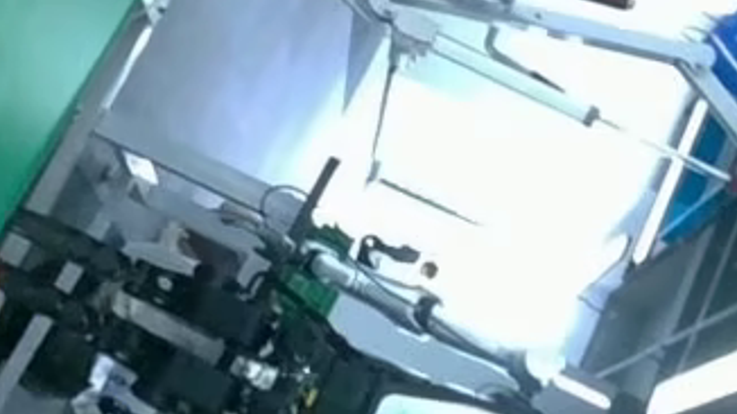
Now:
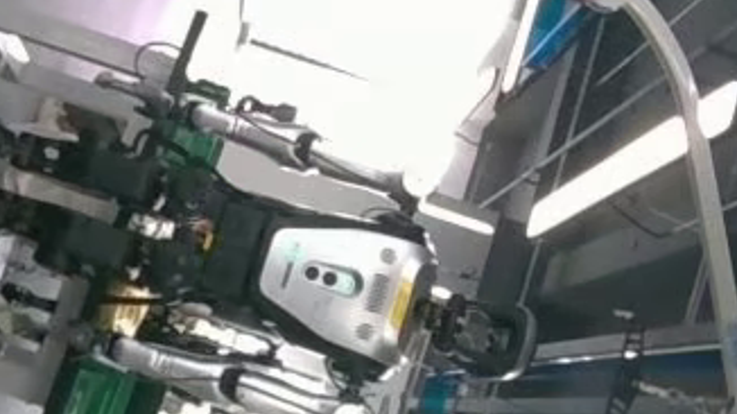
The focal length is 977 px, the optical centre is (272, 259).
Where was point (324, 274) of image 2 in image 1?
out of view
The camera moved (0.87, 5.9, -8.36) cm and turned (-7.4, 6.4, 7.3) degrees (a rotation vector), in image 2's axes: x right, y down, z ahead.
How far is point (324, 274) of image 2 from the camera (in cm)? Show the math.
Match in image 1: out of view, so can't triangulate
Depth ≈ 175.9 cm
